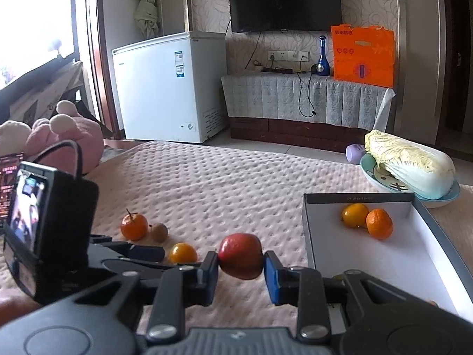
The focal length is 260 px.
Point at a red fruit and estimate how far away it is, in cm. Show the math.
Pixel: (239, 253)
Endpoints: (240, 233), (240, 279)
Size in pixels = 279 - 233 = 46 px
True size ~ 2.4 cm
Depth = focal length * true size / size in pixels = 260 * 2.4 / 46 = 13.6 cm
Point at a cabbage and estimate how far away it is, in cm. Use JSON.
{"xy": [424, 168], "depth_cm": 34.0}
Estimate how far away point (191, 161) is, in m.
0.556
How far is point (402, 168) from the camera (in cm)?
37.8
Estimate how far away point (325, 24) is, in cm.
157.3
